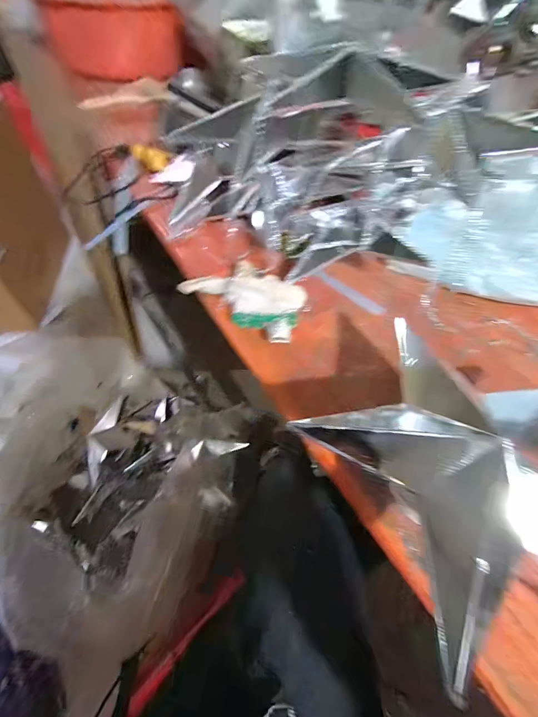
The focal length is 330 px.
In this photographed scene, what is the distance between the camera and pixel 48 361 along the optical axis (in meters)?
1.24

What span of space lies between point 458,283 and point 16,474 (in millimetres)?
945

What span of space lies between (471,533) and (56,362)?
4.637 feet

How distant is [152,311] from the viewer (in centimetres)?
132.6

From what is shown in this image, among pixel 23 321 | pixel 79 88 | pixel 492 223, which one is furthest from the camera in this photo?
pixel 23 321

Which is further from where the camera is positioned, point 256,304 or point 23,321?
point 23,321

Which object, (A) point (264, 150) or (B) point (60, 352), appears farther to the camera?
(B) point (60, 352)

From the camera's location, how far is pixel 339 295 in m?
0.44

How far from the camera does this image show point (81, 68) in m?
0.99

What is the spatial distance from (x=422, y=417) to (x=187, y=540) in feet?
2.00

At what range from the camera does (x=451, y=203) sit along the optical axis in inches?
17.20

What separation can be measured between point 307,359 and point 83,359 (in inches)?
47.30

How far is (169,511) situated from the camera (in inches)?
27.45

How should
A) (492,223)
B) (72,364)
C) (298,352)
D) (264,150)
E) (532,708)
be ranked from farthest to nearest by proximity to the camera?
(72,364) → (264,150) → (492,223) → (298,352) → (532,708)

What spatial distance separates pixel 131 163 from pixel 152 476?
824 millimetres

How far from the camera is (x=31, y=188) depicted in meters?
1.49

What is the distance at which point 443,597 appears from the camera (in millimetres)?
187

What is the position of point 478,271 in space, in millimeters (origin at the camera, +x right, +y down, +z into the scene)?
(276, -115, 433)

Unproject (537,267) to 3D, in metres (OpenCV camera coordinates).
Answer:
(0.347, -0.117, 0.423)

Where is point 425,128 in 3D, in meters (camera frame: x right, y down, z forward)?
(0.193, -0.283, 0.404)

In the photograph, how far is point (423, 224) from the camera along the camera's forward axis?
447 mm

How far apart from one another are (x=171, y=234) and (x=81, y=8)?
2.951ft

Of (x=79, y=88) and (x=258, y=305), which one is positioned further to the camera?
(x=79, y=88)
